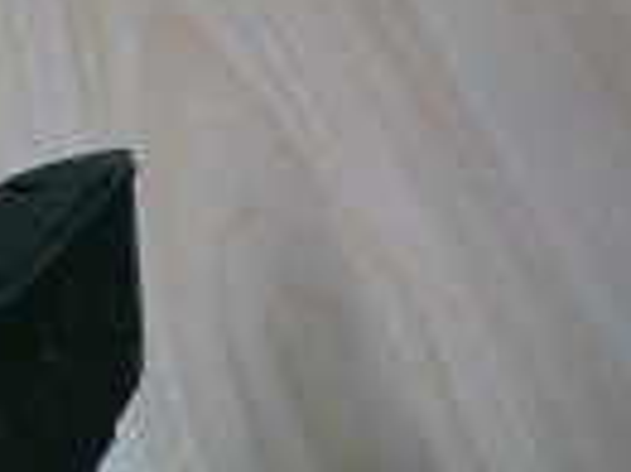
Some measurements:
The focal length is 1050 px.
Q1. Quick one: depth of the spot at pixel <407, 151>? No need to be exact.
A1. 152 mm

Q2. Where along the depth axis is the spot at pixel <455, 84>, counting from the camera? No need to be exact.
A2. 156 mm

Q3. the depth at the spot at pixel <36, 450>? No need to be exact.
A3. 78 mm

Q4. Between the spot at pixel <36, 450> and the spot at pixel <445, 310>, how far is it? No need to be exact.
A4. 72 mm

